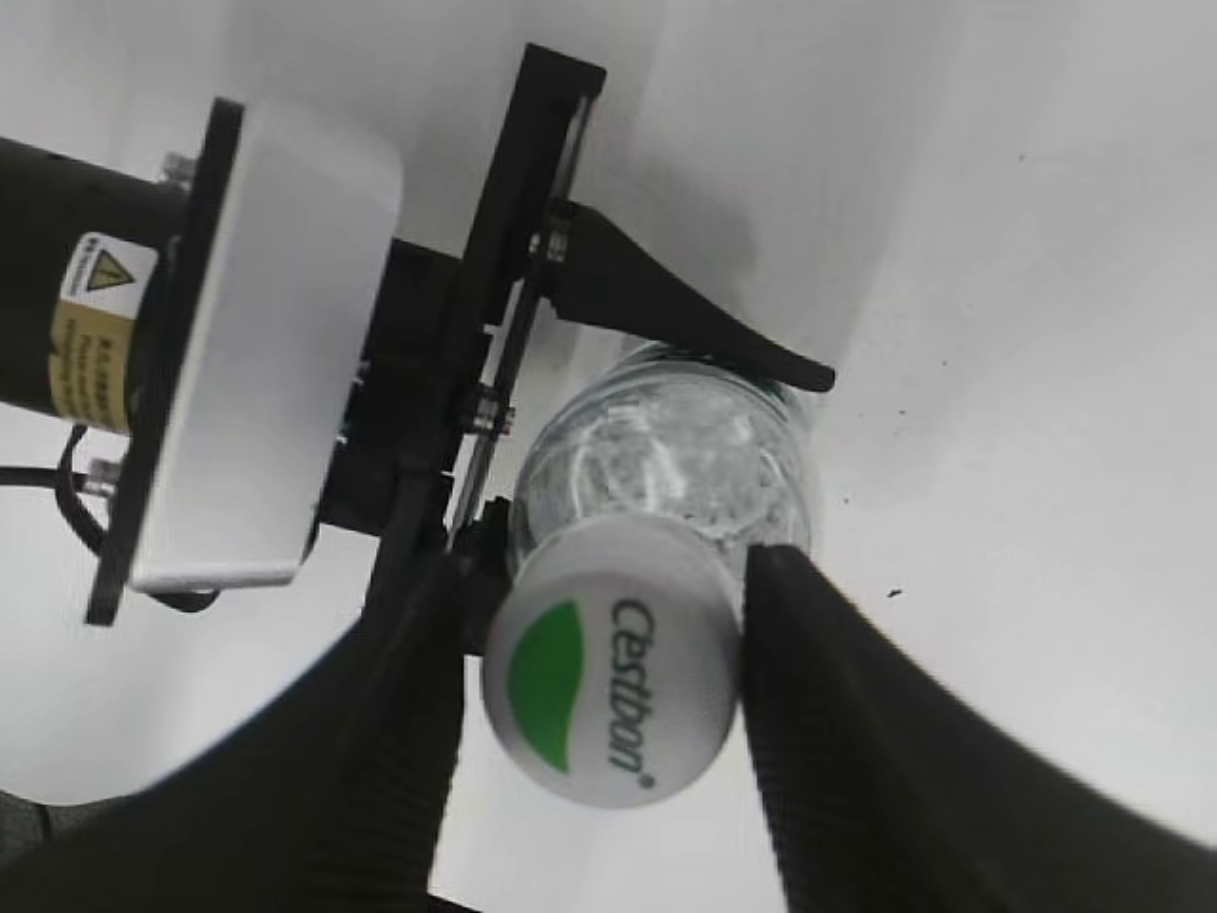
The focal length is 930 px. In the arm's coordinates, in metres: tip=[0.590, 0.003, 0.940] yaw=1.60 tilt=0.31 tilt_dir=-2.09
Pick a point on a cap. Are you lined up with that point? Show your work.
Cap: pixel (609, 689)
Spot straight below the gripper: (604, 617)
Offset right in the picture ≈ 0.004 m
Offset up in the picture ≈ -0.002 m
Picture right, in the arm's axes = (cos(yaw), sin(yaw)) = (cos(1.60), sin(1.60)) = (-0.029, 1.000)
Picture up, in the arm's axes = (-sin(yaw), cos(yaw)) = (-1.000, -0.029)
Move = offset right * picture right + offset up * picture up = 0.004 * (-0.029, 1.000) + (-0.002) * (-1.000, -0.029) = (0.002, 0.004) m
Goal = tip + move = (0.590, 0.003) + (0.002, 0.004) = (0.592, 0.007) m
Length of the move = sqrt(0.002^2 + 0.004^2) = 0.004 m
Lined up (within 0.02 m)? 0.004 < 0.02, so yes
